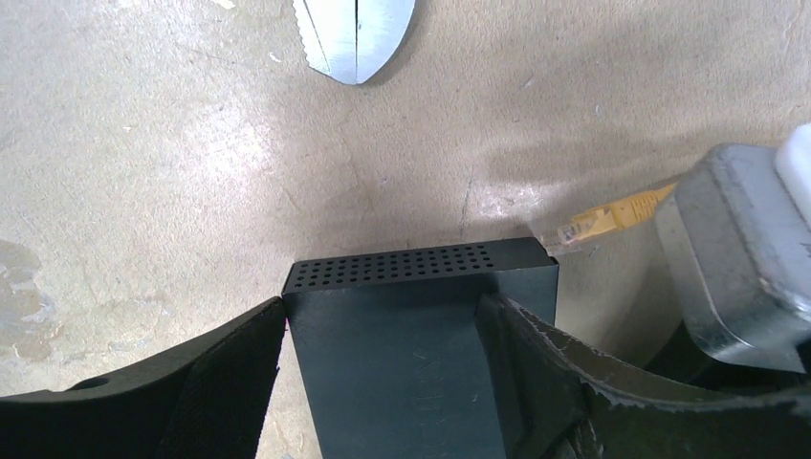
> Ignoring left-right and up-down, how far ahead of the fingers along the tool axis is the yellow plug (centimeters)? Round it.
4 cm
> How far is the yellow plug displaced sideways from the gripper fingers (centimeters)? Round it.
right by 9 cm
